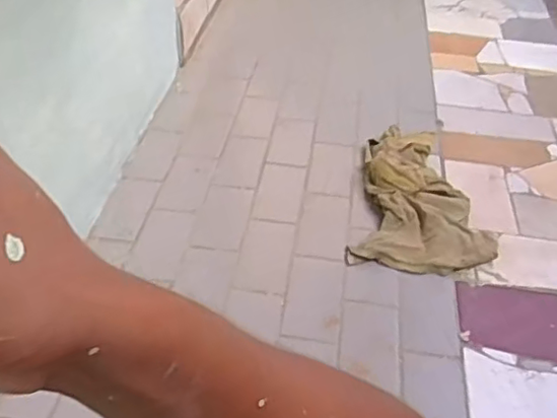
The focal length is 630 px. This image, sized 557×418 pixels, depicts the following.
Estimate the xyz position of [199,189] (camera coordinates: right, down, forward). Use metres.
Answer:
(-0.169, -0.042, 1.350)

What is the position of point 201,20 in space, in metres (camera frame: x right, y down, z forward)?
(-0.233, -0.569, 1.907)

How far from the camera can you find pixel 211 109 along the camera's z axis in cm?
160.4

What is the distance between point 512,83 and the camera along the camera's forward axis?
176.4 centimetres

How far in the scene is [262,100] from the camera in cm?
164.2

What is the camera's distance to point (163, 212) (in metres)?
1.281

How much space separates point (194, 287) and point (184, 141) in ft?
1.525

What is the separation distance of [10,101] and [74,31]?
0.797ft

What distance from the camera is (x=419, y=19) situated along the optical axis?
2098 millimetres

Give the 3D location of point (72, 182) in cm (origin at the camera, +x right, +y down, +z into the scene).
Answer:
(-36.2, -4.7, 110.9)

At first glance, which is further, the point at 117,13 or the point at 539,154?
the point at 539,154

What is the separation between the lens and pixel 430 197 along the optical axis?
1.308m

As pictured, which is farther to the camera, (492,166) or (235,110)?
(235,110)

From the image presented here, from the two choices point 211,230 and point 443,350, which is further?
point 211,230

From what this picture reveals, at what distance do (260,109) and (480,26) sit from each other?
2.869ft

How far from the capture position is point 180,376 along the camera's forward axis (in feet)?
0.810

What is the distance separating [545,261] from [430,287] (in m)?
0.249

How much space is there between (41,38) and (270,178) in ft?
1.947

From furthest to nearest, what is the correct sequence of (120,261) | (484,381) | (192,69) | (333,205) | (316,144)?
(192,69) > (316,144) > (333,205) > (120,261) > (484,381)

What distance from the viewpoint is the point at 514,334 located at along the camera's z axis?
110.9cm

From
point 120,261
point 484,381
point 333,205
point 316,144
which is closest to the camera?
point 484,381

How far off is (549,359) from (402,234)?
1.102 feet

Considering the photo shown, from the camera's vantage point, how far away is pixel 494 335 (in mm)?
1112
